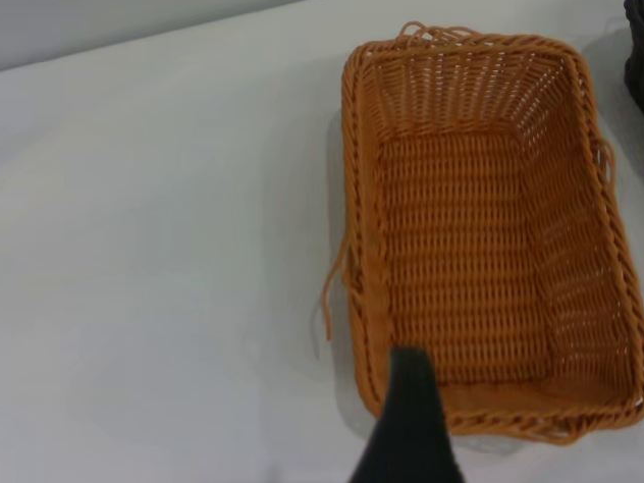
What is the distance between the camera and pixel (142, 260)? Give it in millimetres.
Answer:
It's roughly 542 millimetres from the lens.
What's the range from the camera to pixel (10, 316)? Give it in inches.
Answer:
Roughly 20.5 inches from the viewpoint.
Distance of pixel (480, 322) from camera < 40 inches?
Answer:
yes
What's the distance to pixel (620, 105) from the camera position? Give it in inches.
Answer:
Its depth is about 23.9 inches.
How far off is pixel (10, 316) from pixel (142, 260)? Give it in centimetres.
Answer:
About 11.2 centimetres, straight-line.
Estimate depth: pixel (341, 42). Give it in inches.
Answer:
I'd estimate 25.1 inches.
